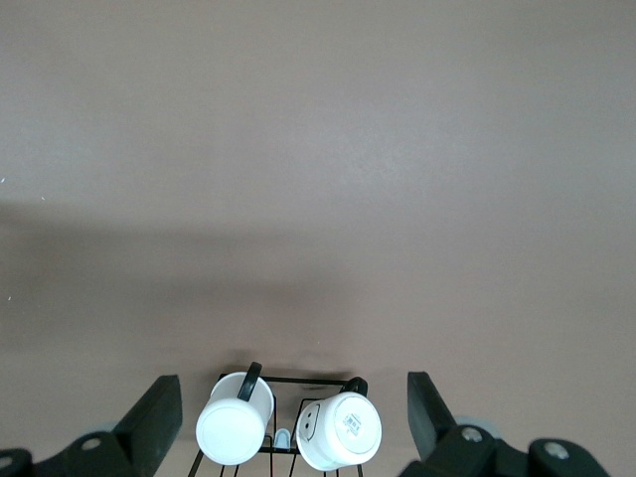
estimated depth of the spot at [261, 212] (cm): 60
depth reading for the spot at [280, 422] (cm): 66
line length the spot at [280, 422] to the spot at [440, 130] (cm): 55
estimated depth of the spot at [576, 273] (cm): 62
the spot at [461, 102] distance from viewpoint (cm): 58
the spot at [492, 201] z-depth (cm): 60
straight-line distance the spot at [576, 273] to the spot at [461, 102] (cm): 34
